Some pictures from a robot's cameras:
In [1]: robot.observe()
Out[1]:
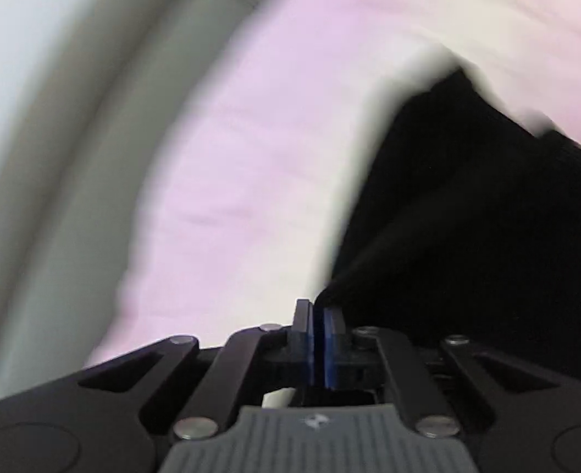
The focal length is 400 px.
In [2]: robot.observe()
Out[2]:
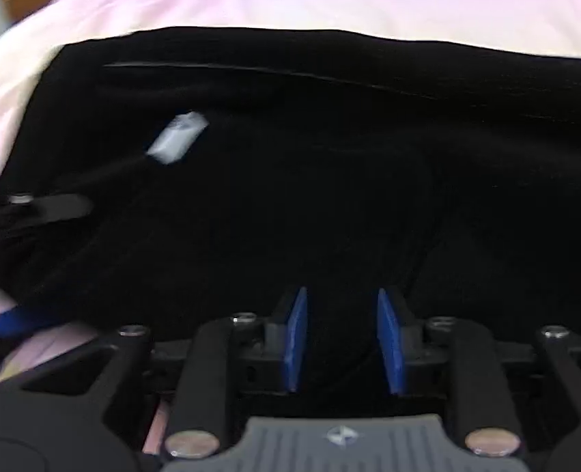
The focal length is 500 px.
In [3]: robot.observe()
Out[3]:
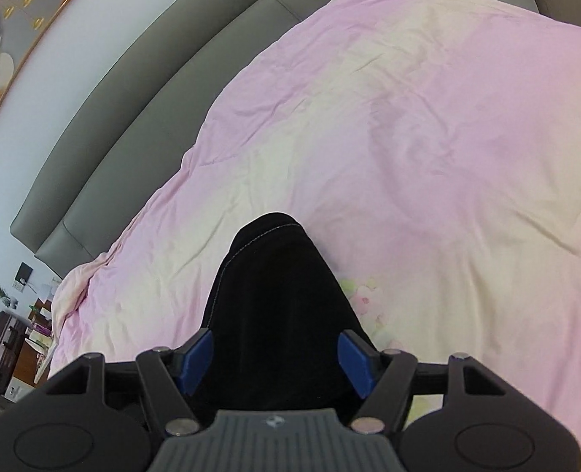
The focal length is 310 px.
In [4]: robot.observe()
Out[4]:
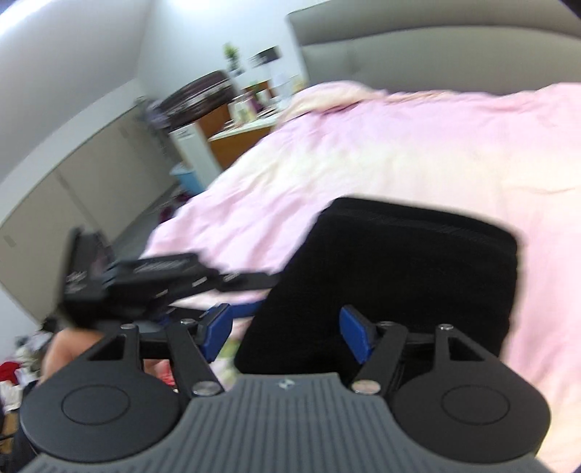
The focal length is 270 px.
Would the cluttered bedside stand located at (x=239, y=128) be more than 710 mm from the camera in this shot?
yes
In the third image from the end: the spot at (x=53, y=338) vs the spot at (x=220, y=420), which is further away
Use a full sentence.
Seen from the camera, of the spot at (x=53, y=338) and the spot at (x=220, y=420) the further one is the spot at (x=53, y=338).
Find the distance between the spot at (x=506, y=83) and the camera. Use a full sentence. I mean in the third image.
From where the picture was taken, the spot at (x=506, y=83) is about 300 mm away.
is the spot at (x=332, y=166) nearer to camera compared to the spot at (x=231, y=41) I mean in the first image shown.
yes
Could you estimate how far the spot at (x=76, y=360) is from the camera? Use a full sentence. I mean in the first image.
The z-distance from the camera to the spot at (x=76, y=360) is 953 mm.
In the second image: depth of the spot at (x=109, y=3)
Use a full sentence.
The distance from the camera to the spot at (x=109, y=3) is 564 mm.
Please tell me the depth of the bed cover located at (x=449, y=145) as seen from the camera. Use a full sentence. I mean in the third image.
The bed cover located at (x=449, y=145) sits 322 mm from the camera.
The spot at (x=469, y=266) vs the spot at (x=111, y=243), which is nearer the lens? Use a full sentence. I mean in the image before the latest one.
When the spot at (x=469, y=266) and the spot at (x=111, y=243) are compared by distance to the camera, the closer is the spot at (x=469, y=266).
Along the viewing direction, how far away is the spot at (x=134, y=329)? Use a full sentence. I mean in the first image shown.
The distance from the camera to the spot at (x=134, y=329) comes out to 654 mm.
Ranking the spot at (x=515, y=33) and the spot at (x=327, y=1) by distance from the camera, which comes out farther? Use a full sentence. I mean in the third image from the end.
Given the spot at (x=515, y=33) and the spot at (x=327, y=1), the farther one from the lens is the spot at (x=327, y=1).
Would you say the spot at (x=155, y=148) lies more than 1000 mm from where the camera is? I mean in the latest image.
yes
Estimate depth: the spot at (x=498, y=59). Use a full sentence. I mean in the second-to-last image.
In camera coordinates, the spot at (x=498, y=59) has a depth of 326 mm.
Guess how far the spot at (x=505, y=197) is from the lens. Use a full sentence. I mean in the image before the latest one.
Looking through the camera, the spot at (x=505, y=197) is about 245 mm away.
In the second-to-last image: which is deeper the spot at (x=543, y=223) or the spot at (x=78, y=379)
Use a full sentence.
Between the spot at (x=543, y=223) and the spot at (x=78, y=379), the one lying at greater depth is the spot at (x=543, y=223).
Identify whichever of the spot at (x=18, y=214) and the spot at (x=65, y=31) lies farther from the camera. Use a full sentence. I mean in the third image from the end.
Comparing the spot at (x=65, y=31) and the spot at (x=18, y=214), the more distant object is the spot at (x=65, y=31).
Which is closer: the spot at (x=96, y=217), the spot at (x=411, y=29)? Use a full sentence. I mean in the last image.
The spot at (x=96, y=217) and the spot at (x=411, y=29) differ in depth, and the closer of them is the spot at (x=411, y=29).
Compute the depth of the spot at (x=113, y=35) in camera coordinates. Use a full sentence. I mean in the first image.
The spot at (x=113, y=35) has a depth from the camera of 847 mm.
